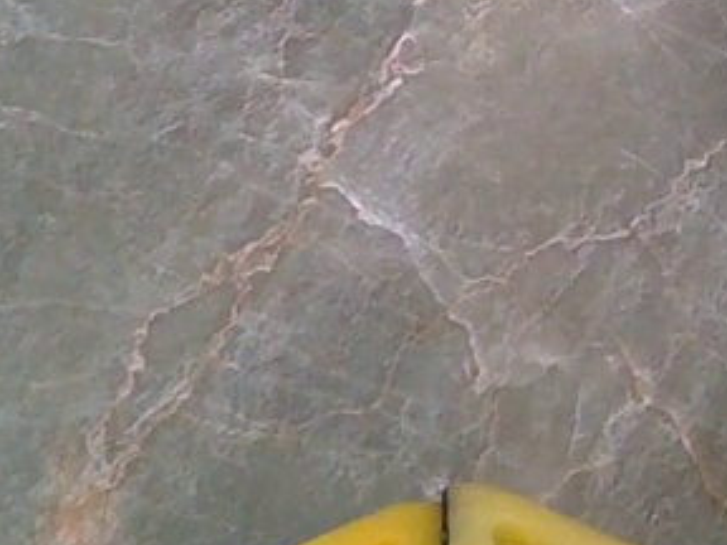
Query: Checking: how far is the point at (614,493) from my camera right now? [inches]
Result: 5.9 in.
Query: Report the depth value at the point at (690,513). [inches]
Result: 5.9 in.
Query: From this vantage point, how far off is the point at (193,56)? [inches]
Result: 6.1 in.
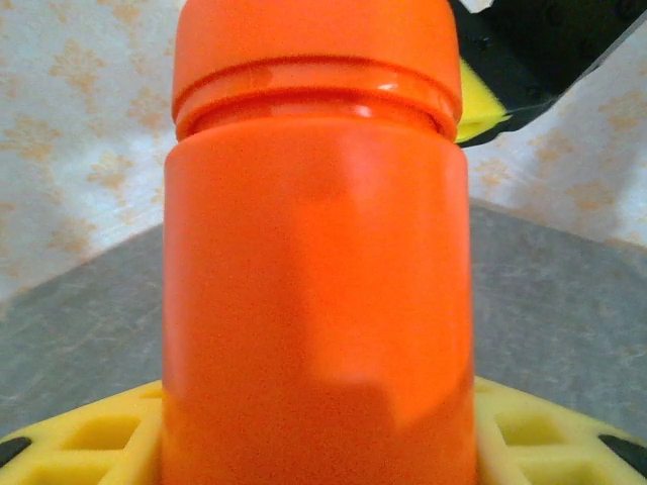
Query: Checking: how far is the point at (608,200) from my camera right now? [inches]
Result: 22.3 in.
Query: Report the depth value at the point at (87,441). [inches]
Result: 2.6 in.
Query: From this vantage point, how far off is the point at (625,284)? [inches]
Result: 18.4 in.
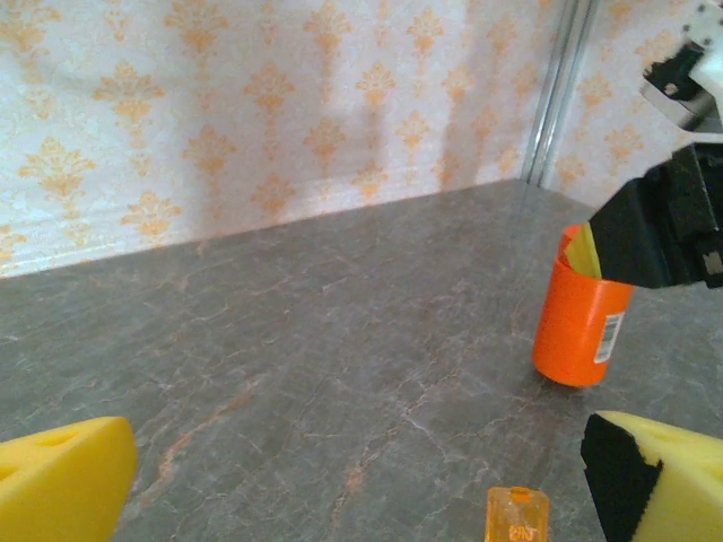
Query: Checking: how far is the point at (153,131) from my camera right now? [inches]
Result: 17.4 in.
Query: Report the depth value at the point at (418,431). [inches]
Result: 11.8 in.
Query: From this vantage point, how far off is the point at (651,274)? [inches]
Result: 8.9 in.
